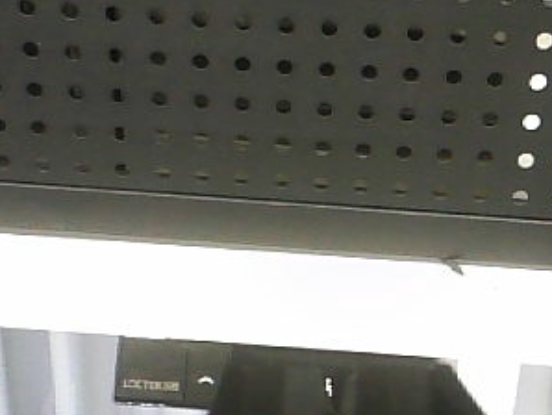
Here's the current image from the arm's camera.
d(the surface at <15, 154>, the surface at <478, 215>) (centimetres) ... 18.7
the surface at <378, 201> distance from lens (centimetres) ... 36.6
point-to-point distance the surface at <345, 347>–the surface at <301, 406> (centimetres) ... 26.0
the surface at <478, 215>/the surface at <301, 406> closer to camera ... surface at <301, 406>
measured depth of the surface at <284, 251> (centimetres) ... 38.0
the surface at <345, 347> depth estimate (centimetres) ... 35.8
